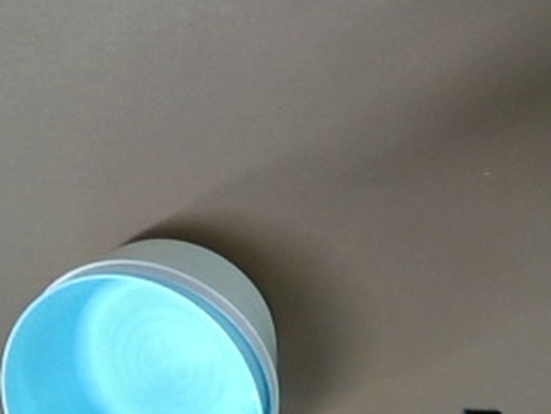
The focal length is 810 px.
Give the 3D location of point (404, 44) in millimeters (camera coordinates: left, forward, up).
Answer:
(-52, 319, 66)

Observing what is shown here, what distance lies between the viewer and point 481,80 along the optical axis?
318 millimetres

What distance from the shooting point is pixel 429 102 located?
12.86 inches

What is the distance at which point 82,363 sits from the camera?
0.38 meters

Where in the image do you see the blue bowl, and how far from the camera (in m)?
(132, 408), 0.389 m

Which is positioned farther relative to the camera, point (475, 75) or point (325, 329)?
point (325, 329)

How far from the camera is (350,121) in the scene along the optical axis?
337 millimetres

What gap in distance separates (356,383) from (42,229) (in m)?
0.17

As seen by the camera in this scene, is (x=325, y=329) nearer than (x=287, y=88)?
No

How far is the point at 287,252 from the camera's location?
369 mm

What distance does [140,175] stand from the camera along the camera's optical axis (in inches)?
14.54

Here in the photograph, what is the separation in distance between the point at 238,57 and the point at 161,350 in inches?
5.53

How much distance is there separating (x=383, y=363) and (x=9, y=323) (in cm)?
19.2

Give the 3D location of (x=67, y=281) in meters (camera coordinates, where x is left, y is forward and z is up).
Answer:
(0.085, 0.333, -0.030)

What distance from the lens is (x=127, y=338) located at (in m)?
0.38

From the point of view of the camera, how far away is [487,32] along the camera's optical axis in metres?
0.31

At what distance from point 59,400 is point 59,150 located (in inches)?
4.44

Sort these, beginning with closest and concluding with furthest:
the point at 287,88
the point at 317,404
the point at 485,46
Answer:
the point at 485,46 → the point at 287,88 → the point at 317,404
